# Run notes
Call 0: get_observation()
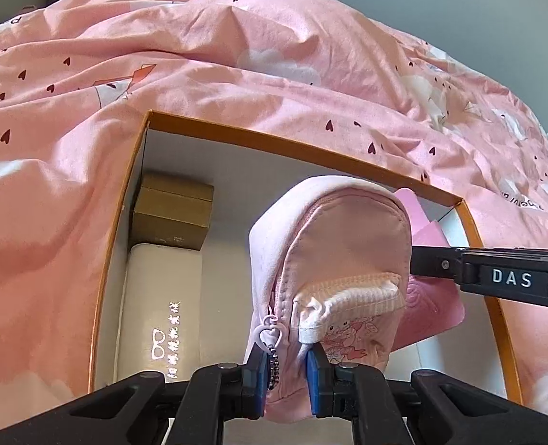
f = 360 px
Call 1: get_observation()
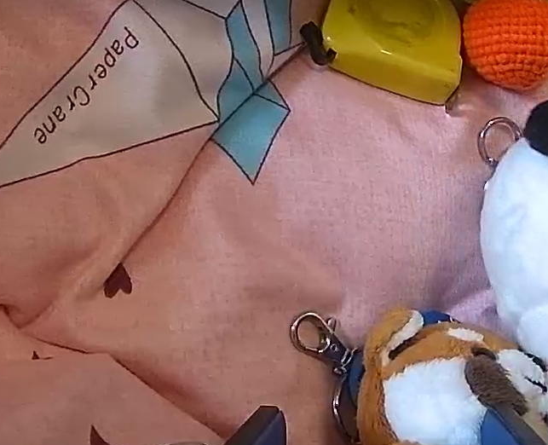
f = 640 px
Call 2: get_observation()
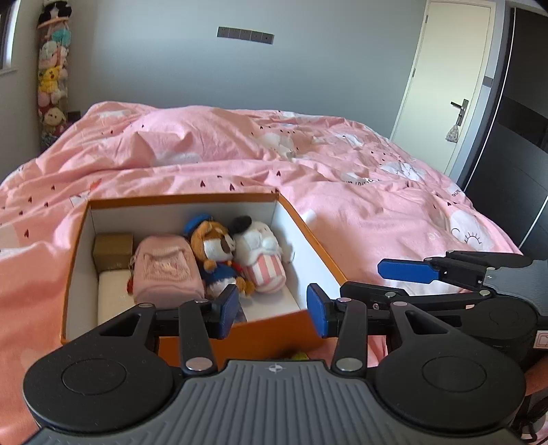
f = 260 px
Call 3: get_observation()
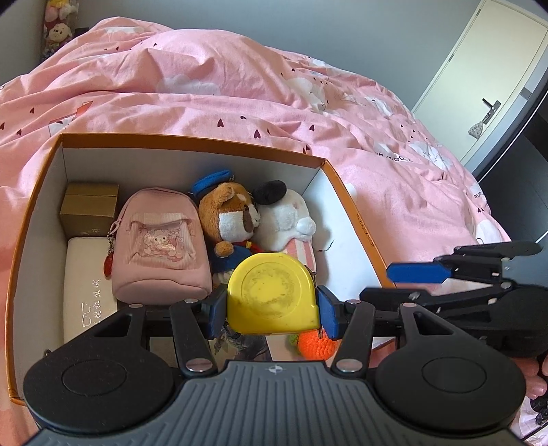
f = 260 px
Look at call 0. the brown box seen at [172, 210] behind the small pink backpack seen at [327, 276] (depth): 126 millimeters
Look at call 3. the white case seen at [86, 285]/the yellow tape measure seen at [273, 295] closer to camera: the yellow tape measure
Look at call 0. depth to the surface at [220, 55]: 525 millimeters
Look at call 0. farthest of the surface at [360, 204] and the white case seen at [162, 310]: the white case seen at [162, 310]
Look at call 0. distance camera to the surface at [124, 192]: 195 millimeters
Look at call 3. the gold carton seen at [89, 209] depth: 192 millimeters
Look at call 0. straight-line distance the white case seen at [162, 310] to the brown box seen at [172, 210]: 75 millimeters
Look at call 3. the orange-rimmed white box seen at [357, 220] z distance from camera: 260 millimeters
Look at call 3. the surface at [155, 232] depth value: 213 millimeters
